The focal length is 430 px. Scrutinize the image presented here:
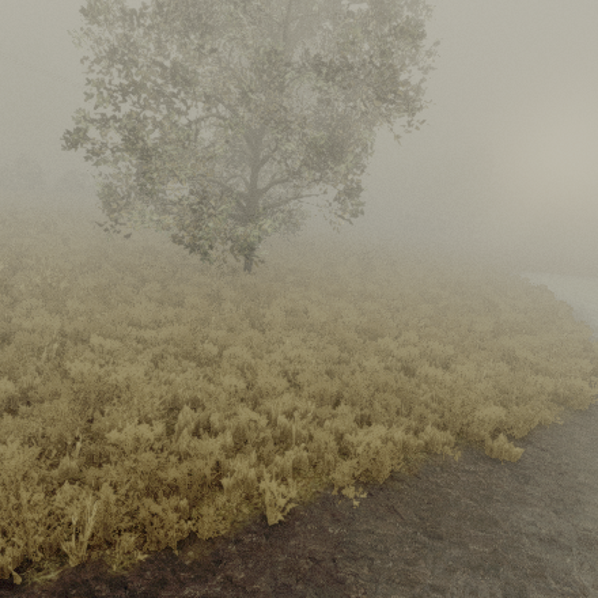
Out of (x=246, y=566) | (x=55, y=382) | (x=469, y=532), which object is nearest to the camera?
(x=246, y=566)

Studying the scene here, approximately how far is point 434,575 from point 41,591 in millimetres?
3918

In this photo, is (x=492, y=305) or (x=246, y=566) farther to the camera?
(x=492, y=305)

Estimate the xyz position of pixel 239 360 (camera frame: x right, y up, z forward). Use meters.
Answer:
(-1.19, -1.27, 9.22)

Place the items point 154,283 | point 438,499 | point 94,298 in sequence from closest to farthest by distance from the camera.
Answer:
1. point 438,499
2. point 94,298
3. point 154,283

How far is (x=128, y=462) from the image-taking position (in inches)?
205

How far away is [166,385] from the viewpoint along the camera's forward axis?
7.83 meters

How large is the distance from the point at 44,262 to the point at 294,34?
37.3 feet

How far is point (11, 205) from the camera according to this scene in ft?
94.6

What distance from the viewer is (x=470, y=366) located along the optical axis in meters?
9.58

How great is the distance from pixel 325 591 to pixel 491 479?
3485 mm

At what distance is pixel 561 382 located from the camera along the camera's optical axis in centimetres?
1032

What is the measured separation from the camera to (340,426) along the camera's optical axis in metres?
7.10

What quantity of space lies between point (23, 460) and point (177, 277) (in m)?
10.4

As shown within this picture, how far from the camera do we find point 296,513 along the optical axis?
559 centimetres

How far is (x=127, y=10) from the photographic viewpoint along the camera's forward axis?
40.1 ft

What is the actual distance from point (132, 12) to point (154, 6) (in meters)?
2.13

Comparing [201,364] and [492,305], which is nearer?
[201,364]

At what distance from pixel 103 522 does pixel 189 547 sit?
0.94 m

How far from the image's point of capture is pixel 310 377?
27.7 ft

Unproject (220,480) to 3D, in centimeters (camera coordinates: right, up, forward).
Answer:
(-94, -222, 556)

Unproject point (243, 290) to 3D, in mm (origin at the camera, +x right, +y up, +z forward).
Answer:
(-1776, 316, 14622)
